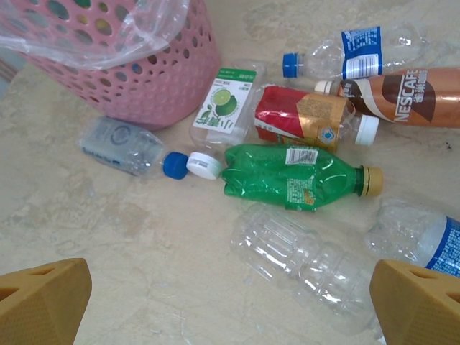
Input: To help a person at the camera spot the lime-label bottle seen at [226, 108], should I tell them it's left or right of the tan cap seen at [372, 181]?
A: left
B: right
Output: A
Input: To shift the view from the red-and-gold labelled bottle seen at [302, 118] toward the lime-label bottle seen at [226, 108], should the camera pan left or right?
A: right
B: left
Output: B
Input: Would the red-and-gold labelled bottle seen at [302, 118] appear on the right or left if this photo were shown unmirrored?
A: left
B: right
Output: B
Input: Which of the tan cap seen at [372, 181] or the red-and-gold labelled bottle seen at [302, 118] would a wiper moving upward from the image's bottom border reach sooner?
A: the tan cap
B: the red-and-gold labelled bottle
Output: A
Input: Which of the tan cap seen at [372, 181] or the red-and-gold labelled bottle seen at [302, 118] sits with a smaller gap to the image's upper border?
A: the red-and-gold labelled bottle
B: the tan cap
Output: A
